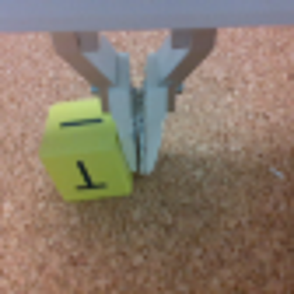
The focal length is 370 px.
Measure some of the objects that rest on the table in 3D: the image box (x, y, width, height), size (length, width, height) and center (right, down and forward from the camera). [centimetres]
1. yellow cube: [38, 98, 95, 102]; [3.4, 3.2, 3.7]; [-2.6, 0.2, 17.6] cm

